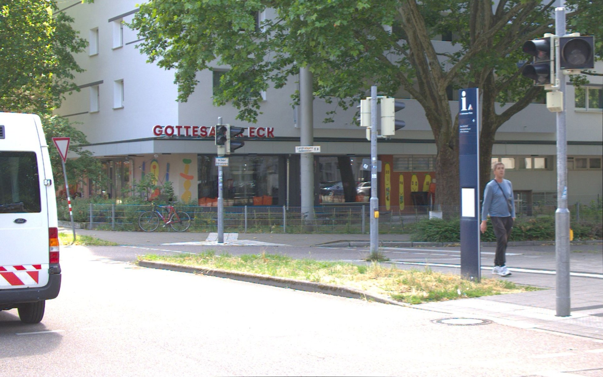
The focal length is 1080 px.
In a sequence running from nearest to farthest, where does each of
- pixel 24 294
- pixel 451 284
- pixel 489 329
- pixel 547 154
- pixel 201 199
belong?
pixel 24 294 < pixel 489 329 < pixel 451 284 < pixel 201 199 < pixel 547 154

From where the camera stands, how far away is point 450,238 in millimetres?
28667

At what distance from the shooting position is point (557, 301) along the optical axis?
14.0m

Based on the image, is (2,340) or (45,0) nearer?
(2,340)

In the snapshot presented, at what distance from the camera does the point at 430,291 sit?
578 inches

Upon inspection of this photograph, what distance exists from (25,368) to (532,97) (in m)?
37.6

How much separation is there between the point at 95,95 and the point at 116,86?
288 centimetres

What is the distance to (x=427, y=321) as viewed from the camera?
12.4m

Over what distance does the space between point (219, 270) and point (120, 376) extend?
31.9 ft

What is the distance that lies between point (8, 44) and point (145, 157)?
25.4 feet

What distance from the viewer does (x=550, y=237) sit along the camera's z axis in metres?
29.3

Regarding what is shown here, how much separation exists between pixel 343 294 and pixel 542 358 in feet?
17.7

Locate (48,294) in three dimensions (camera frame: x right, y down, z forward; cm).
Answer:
(-251, 109, 1076)

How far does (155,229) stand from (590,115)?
28.7 metres

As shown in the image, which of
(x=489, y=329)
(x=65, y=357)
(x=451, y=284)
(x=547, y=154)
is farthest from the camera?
(x=547, y=154)

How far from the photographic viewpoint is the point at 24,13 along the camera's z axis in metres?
47.7

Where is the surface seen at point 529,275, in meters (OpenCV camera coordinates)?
(3.68, 1.44, 17.27)

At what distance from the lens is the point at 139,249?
26469mm

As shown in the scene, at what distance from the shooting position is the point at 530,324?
1212 centimetres

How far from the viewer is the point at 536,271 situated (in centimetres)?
1774

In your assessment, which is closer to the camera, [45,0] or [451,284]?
[451,284]

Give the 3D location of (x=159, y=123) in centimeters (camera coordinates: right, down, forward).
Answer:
(-605, -263, 4644)

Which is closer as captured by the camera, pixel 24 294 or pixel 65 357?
pixel 65 357
